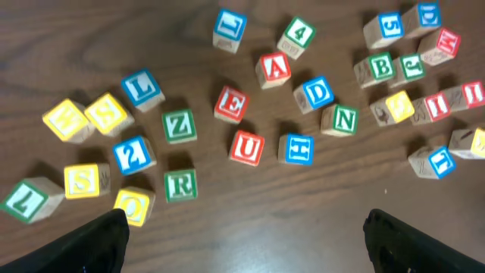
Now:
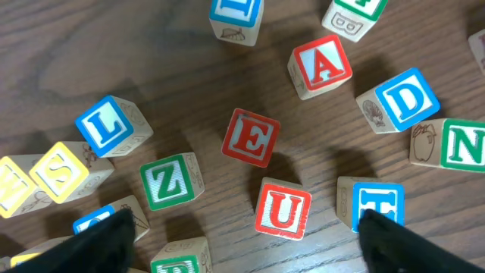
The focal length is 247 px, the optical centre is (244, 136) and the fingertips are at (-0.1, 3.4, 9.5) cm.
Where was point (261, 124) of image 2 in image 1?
[238, 96]
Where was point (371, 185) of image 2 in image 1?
[297, 136]
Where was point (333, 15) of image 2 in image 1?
[282, 42]
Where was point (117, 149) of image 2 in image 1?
[145, 104]
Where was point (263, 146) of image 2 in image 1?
[239, 109]
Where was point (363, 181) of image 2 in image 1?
[293, 135]
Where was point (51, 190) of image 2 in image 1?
[99, 125]
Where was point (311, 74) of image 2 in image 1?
[269, 72]
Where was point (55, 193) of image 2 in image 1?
[102, 127]
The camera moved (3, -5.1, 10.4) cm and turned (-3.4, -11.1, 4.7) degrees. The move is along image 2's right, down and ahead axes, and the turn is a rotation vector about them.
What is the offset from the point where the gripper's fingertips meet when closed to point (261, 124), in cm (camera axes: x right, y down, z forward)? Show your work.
Match in image 1: (238, 96)
Lens distortion: small
Without the rotation = (238, 96) rotated by (3.4, 11.1, -4.7) degrees = (282, 79)
Disparity in y = 79 - 124 = -45 px
Pixels from centre = 79 - 136 = -57 px
Depth = (focal length · move down - pixels from centre · move ahead) / disparity = (247 · (-5.1) - (-57) · 10.4) / (-45) = (-1259.7 - (-592.8)) / (-45) = -666.9 / (-45) = 14.8 cm
Right of the camera = (x - centre x) · depth / focal length = (261 - 244) · 14.8 / 247 = 1.0 cm
Down from the camera = (y - centre y) · depth / focal length = (124 - 136) · 14.8 / 247 = -0.7 cm
Offset = (right, down, depth) - fingertips = (1.0, -0.7, 14.8) - (-0.1, 3.4, 9.5) = (1.1, -4.1, 5.3) cm
Between the fingers? no
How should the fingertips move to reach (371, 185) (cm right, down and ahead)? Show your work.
Match in image 1: (297, 136)
Lens distortion: small
Without the rotation = (297, 136) rotated by (3.4, 11.1, -4.7) degrees = (349, 114)
Disparity in y = 114 - 185 = -71 px
Pixels from centre = 114 - 136 = -22 px
Depth = (focal length · move down - pixels from centre · move ahead) / disparity = (247 · (-5.1) - (-22) · 10.4) / (-71) = (-1259.7 - (-228.8)) / (-71) = -1030.9 / (-71) = 14.5 cm
Right of the camera = (x - centre x) · depth / focal length = (371 - 244) · 14.5 / 247 = 7.5 cm
Down from the camera = (y - centre y) · depth / focal length = (185 - 136) · 14.5 / 247 = 2.9 cm
Offset = (right, down, depth) - fingertips = (7.5, 2.9, 14.5) - (-0.1, 3.4, 9.5) = (7.6, -0.5, 5.0) cm
Between the fingers? no
